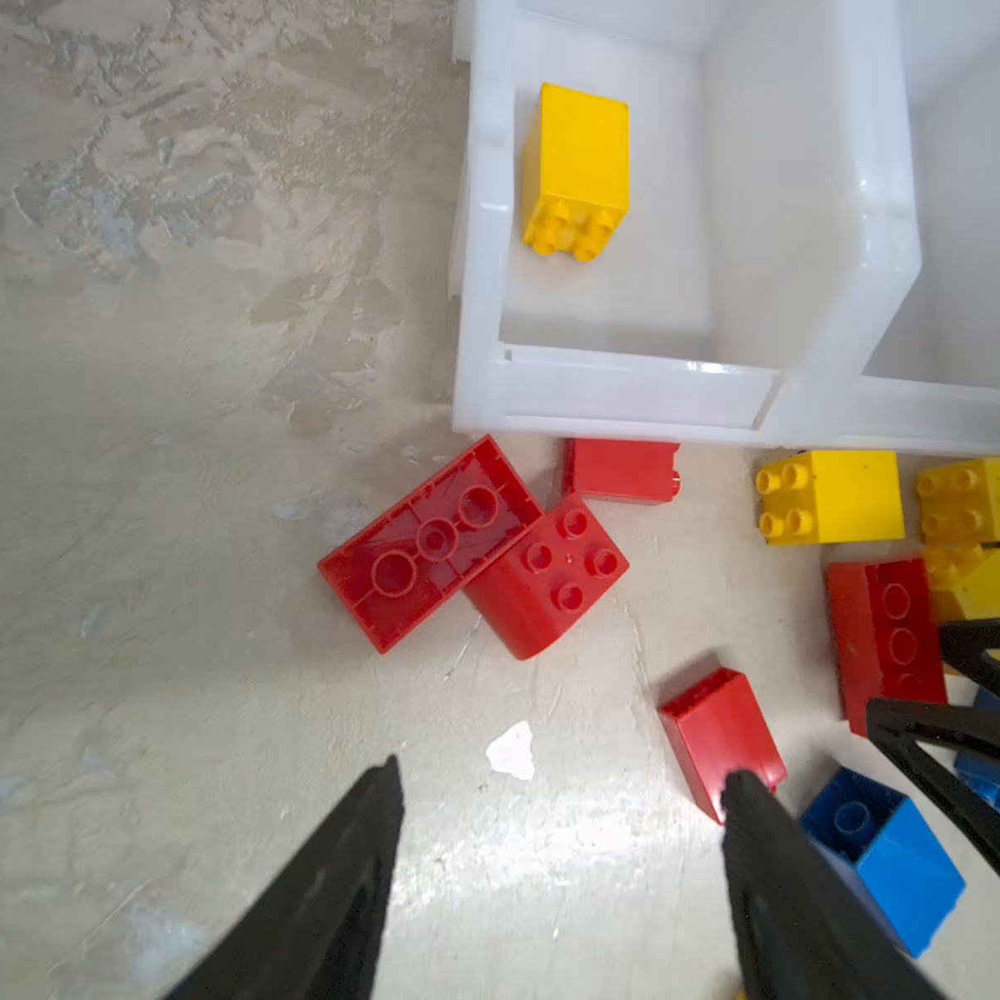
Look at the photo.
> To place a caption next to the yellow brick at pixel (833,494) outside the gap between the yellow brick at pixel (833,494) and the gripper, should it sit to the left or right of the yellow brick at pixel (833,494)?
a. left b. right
b
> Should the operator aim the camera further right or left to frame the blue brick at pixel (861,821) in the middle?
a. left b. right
b
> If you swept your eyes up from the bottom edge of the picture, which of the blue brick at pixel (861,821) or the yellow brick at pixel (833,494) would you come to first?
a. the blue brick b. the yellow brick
a
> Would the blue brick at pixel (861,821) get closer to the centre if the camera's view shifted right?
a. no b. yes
b
